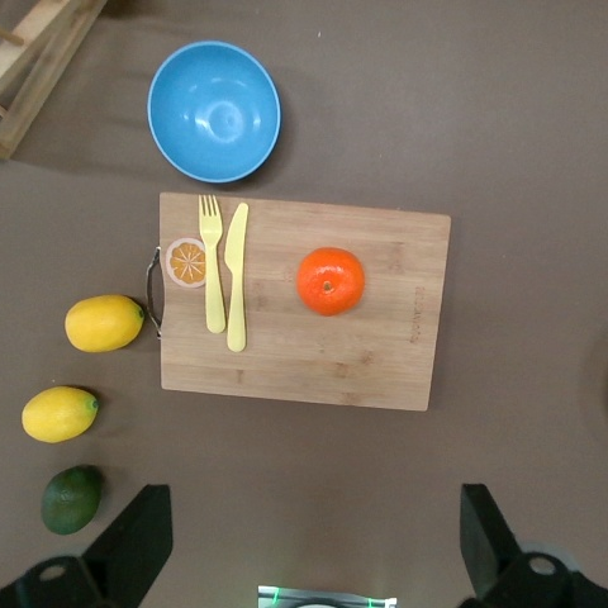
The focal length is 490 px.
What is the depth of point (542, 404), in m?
0.610
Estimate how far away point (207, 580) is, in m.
0.671
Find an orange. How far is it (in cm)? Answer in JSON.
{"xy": [332, 272], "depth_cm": 51.3}
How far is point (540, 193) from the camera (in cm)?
55.5
